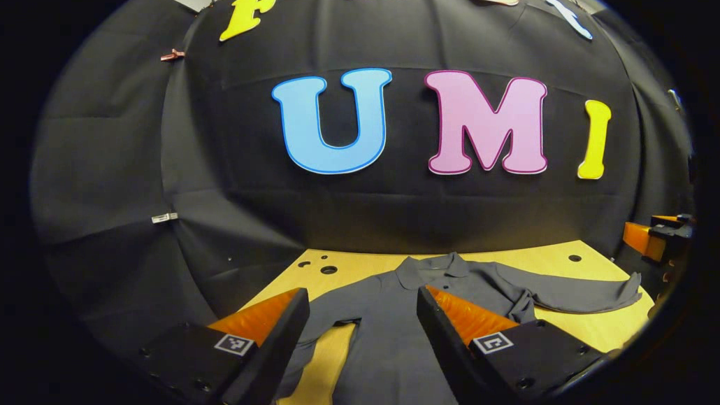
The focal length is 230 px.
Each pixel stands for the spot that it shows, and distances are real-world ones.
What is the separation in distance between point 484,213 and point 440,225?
14.3cm

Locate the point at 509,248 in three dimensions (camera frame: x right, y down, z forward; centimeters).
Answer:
(51.4, 18.8, 63.6)

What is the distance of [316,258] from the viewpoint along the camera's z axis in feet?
2.379

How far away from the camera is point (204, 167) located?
0.669m

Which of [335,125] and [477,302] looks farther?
[335,125]

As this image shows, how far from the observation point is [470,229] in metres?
0.622

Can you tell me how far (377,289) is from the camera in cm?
51.1

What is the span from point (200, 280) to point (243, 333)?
794 mm

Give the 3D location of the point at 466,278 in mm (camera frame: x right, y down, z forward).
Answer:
(296, 245, 543)

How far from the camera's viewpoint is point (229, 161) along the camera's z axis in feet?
2.149

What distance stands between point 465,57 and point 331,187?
1.862 feet

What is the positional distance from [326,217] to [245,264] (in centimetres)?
39.2

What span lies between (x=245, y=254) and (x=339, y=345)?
55.2 cm

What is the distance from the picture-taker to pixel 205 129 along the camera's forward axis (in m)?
0.620

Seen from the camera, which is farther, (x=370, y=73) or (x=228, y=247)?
(x=228, y=247)

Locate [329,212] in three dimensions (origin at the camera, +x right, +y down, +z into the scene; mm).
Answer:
(-93, 37, 679)

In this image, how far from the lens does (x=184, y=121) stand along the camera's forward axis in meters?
0.594

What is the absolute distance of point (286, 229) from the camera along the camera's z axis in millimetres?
740

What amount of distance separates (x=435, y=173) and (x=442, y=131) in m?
0.129

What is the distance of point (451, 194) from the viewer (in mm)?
587
